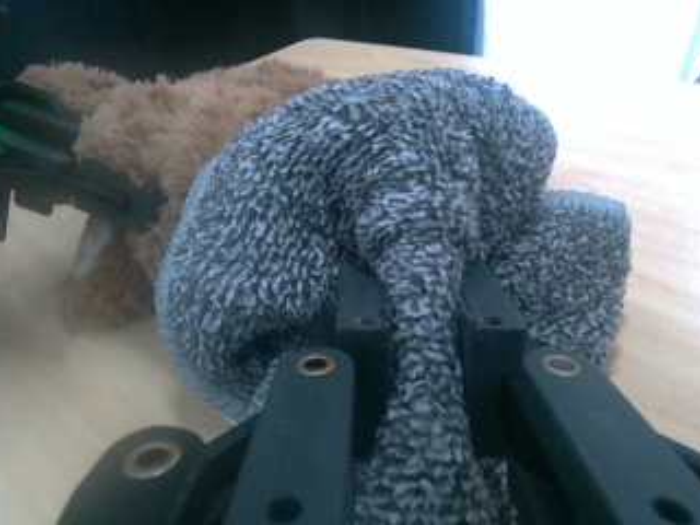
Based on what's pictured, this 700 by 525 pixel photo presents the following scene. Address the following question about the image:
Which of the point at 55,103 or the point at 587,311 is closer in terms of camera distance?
the point at 587,311

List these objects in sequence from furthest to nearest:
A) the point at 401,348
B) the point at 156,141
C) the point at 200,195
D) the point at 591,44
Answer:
the point at 591,44, the point at 156,141, the point at 200,195, the point at 401,348

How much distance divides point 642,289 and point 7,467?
31.0 centimetres

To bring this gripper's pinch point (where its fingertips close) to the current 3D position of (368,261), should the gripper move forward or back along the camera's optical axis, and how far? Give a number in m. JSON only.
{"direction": "back", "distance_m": 0.020}

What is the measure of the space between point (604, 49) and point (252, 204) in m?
1.980

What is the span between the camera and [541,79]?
1.521 ft

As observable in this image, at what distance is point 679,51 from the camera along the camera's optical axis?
1.547m

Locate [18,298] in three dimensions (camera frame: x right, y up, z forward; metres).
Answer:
(-0.208, -0.023, 0.305)

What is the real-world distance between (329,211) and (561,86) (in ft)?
1.428

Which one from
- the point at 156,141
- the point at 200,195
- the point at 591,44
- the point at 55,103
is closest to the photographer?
the point at 200,195

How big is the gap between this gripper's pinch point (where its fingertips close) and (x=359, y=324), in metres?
0.037

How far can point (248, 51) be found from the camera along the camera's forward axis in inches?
52.15

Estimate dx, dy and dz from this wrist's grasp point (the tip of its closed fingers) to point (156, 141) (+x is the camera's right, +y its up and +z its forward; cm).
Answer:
(-9.3, 5.7, 8.7)

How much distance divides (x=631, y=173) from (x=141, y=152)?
1.001 feet

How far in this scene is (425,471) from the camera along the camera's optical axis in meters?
0.070

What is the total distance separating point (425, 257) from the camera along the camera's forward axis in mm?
86

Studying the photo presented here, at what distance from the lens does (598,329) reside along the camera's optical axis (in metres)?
0.118

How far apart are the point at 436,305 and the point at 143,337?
0.224 m

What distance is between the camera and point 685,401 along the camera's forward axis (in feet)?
0.620

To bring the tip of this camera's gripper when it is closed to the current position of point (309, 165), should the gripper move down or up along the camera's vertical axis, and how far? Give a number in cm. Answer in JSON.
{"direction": "up", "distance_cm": 2.6}

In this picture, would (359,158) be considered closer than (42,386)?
Yes

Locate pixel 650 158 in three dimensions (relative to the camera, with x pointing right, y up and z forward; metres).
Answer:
(0.215, 0.074, 0.330)

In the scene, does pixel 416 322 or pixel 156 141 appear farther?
pixel 156 141

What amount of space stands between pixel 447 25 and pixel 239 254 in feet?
6.374

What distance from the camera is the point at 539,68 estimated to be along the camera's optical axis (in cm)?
48.9

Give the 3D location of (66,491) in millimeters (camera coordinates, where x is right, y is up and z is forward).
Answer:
(-117, -94, 200)

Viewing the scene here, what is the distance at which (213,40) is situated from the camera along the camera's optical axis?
1.251 metres
